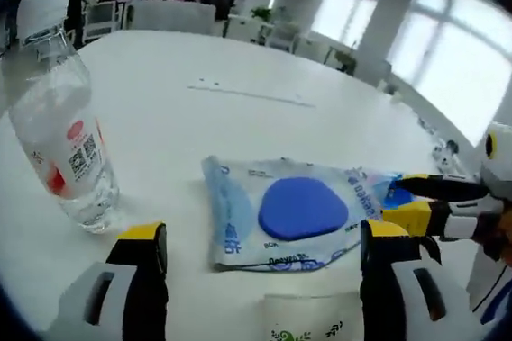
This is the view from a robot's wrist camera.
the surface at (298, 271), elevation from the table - 0.0 cm
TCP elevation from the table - 5.0 cm
